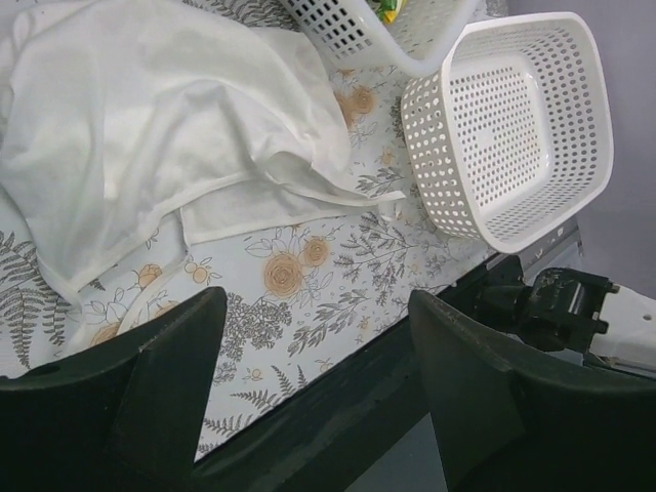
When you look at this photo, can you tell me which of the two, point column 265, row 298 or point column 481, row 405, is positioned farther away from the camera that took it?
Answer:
Point column 265, row 298
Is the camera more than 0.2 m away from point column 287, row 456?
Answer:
Yes
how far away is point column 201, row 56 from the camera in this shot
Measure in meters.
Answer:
~0.307 m
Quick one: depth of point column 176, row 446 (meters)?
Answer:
~0.103 m
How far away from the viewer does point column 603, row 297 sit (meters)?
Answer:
~0.409 m
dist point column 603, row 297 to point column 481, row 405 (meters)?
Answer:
~0.415 m
